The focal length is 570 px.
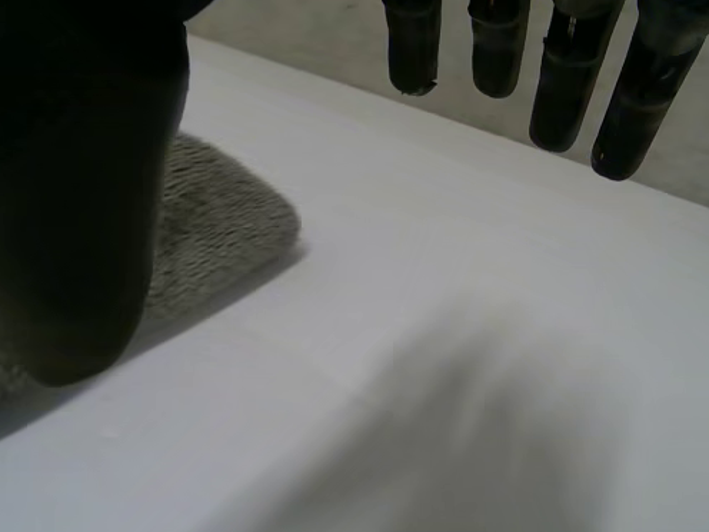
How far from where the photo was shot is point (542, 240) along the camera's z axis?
17.84 inches

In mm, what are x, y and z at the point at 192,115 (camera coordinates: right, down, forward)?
(-168, -157, 605)

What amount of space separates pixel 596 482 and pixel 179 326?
0.23 m

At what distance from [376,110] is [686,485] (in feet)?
1.86

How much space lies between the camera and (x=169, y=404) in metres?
0.27

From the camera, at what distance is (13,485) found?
0.23 metres

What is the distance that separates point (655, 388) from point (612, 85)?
42.3 cm

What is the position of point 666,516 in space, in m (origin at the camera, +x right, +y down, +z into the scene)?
(0.145, 0.117, 0.247)

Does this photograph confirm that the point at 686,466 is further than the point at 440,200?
No

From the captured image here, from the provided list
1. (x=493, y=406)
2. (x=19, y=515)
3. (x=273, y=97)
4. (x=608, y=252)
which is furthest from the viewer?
(x=273, y=97)

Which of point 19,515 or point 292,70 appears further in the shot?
point 292,70

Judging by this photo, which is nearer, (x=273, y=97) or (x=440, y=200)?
(x=440, y=200)

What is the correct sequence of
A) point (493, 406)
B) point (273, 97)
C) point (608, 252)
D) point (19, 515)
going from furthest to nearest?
point (273, 97)
point (608, 252)
point (493, 406)
point (19, 515)

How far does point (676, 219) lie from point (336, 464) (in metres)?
0.47

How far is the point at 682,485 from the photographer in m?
0.26

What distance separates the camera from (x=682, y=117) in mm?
594

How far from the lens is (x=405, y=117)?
27.90 inches

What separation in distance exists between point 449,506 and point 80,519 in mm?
147

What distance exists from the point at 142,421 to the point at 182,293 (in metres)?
0.07

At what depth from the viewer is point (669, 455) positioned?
278 millimetres

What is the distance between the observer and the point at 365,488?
24.1 cm

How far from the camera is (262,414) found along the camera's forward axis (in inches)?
10.54

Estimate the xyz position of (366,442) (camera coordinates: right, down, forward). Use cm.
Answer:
(0.6, 8.3, 26.2)
